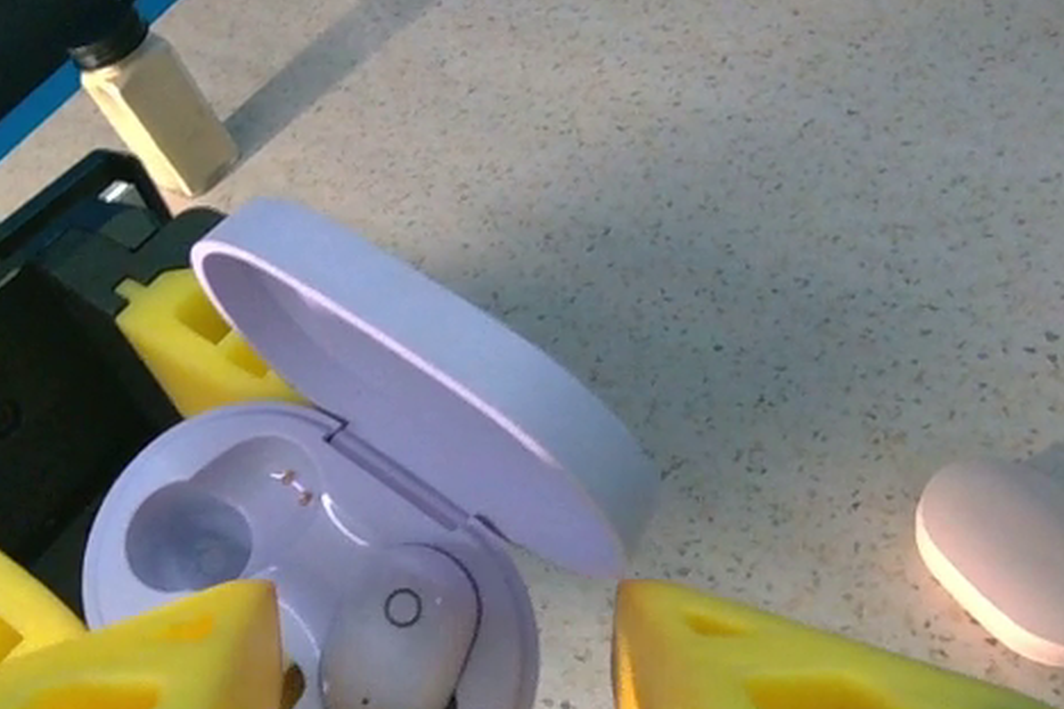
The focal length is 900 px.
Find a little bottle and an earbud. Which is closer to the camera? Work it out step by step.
Little bottle: at (156, 119), depth ≈ 47.2 cm
Earbud: at (390, 641), depth ≈ 9.4 cm
Compare the depths: 9.4 < 47.2
Answer: earbud
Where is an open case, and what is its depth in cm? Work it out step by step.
Position in the image: (408, 402)
Endpoints: (160, 438), (539, 661)
Size in the image = √((539 − 160)² + (661 − 438)²) = 440 px
Physical size ≈ 5.5 cm
Depth = focal length × physical size / size in the image = 900 × 5.5 / 440 = 11.2 cm
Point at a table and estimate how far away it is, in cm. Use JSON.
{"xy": [796, 106], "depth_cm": 40.8}
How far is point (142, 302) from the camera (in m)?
0.137
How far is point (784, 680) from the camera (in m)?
0.070
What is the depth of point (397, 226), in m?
0.444
